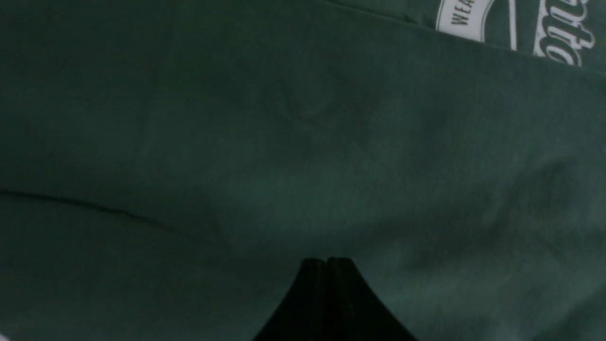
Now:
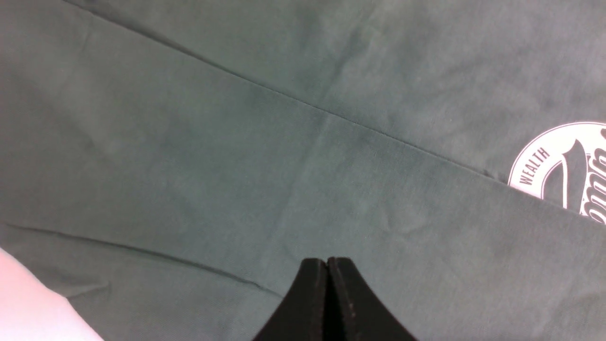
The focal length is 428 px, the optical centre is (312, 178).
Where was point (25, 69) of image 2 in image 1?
out of view
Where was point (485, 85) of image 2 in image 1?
out of view
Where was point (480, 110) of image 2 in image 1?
out of view
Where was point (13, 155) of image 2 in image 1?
out of view
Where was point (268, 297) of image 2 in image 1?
[151, 221]
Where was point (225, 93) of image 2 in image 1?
out of view
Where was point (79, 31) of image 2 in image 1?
out of view
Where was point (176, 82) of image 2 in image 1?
out of view
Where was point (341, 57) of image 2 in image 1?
out of view
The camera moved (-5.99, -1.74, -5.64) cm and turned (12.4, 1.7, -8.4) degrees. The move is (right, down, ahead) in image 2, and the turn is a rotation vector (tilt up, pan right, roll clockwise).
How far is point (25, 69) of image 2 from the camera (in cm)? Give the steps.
Match in image 1: out of view, so can't triangulate
Estimated depth ≈ 26.9 cm
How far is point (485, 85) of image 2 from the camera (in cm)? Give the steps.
Match in image 1: out of view, so can't triangulate
Estimated depth ≈ 25.8 cm
